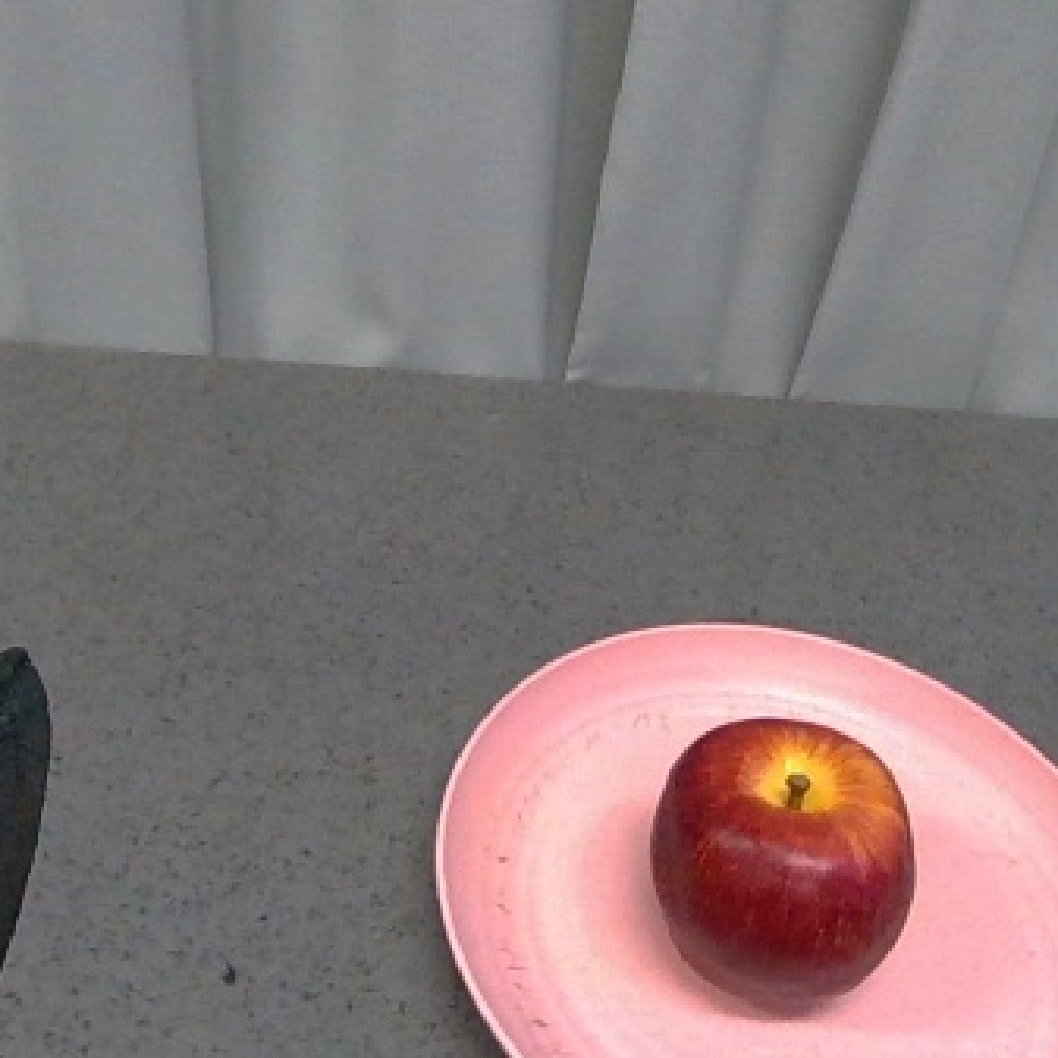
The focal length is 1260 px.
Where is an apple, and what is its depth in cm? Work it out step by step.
Position in the image: (780, 820)
Edges: (783, 720), (783, 1009)
Size in the image = 1009 − 720 = 289 px
Physical size ≈ 8.3 cm
Depth = focal length × physical size ÷ size in the image = 1260 × 8.3 ÷ 289 = 36.2 cm
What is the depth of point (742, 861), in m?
0.35
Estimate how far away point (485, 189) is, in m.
0.65
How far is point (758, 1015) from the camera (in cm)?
38.0
